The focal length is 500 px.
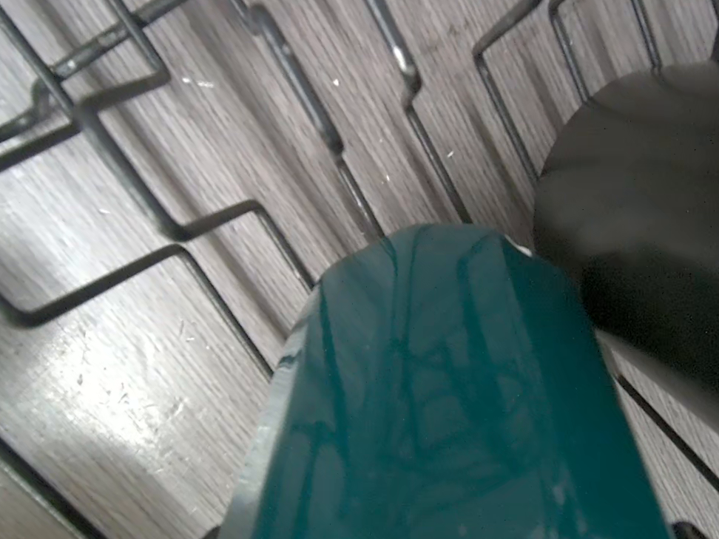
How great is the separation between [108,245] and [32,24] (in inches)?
2.39

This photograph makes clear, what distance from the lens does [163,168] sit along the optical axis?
0.17 m

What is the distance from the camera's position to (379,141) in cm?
16.7

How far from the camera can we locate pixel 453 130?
0.544ft

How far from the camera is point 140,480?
201 millimetres

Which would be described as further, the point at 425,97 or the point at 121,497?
the point at 121,497

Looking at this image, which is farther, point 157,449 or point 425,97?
point 157,449

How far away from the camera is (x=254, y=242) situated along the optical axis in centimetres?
17.7

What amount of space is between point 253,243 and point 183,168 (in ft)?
0.10

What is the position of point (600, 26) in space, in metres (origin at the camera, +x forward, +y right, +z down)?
(0.156, 0.082, -0.078)

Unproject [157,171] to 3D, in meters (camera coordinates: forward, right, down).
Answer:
(0.170, -0.060, -0.029)

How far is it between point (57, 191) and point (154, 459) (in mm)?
92

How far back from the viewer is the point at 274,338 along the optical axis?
0.614ft

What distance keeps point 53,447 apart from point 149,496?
0.116 ft

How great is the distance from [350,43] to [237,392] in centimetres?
12.0

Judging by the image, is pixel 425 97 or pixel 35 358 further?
pixel 35 358

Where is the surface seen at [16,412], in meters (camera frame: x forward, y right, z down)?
(0.192, -0.111, 0.045)

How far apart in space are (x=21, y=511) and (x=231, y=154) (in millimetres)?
141

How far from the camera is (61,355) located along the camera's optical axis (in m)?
0.19

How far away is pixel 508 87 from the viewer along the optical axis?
162 millimetres

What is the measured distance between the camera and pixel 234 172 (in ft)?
0.56
